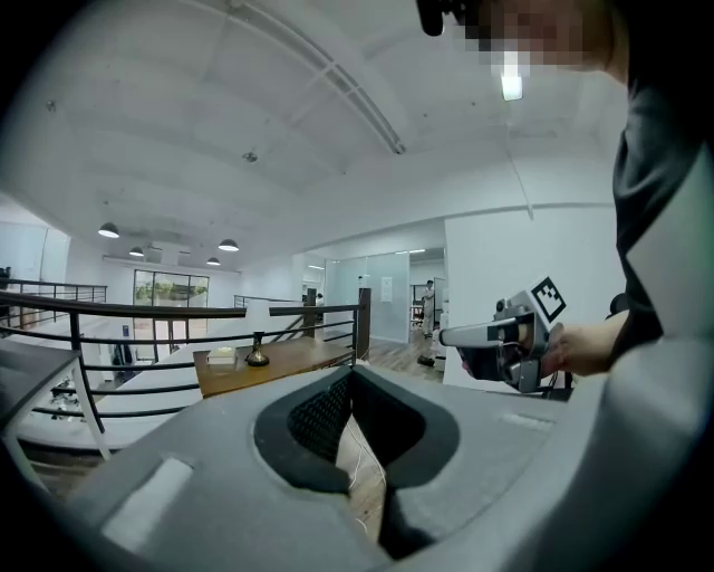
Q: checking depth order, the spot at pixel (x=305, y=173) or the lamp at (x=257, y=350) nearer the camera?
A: The lamp at (x=257, y=350).
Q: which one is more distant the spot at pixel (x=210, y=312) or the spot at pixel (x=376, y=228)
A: The spot at pixel (x=376, y=228).
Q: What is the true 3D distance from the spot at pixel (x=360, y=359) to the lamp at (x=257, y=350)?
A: 6.2 ft.
